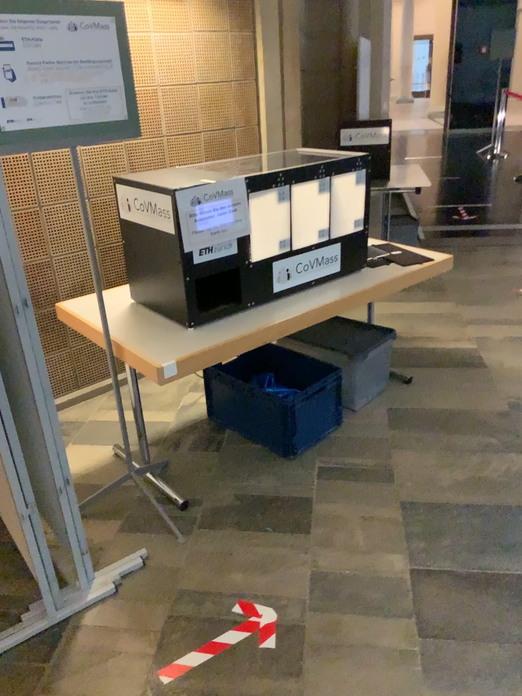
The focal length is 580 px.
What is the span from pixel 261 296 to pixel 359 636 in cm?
126

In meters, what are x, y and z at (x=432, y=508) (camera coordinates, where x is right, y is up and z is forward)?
(0.67, -0.65, 2.25)

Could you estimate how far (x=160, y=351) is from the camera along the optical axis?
1974 mm

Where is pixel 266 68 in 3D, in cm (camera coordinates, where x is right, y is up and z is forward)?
(4, 164, 347)

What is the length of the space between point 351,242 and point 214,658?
174cm

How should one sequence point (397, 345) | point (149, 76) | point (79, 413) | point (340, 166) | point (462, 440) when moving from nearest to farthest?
point (340, 166) → point (462, 440) → point (149, 76) → point (79, 413) → point (397, 345)

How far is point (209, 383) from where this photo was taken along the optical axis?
9.40 ft

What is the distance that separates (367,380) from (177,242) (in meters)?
1.39

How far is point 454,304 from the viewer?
4.21 metres

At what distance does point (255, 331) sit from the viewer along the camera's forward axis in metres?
2.14

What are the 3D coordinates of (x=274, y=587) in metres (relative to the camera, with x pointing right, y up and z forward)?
(0.05, -0.83, 1.94)

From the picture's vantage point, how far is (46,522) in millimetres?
2012

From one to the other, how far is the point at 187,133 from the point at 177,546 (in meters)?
2.22

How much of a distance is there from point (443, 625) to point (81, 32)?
2.10 m

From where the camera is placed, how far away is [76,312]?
2418 millimetres

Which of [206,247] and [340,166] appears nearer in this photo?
[206,247]

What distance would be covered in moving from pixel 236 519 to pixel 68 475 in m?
0.67

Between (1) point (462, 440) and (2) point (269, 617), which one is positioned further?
(1) point (462, 440)

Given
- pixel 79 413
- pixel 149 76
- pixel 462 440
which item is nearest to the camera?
pixel 462 440

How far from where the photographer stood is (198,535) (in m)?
2.19

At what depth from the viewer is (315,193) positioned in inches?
93.6

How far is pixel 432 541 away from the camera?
208cm
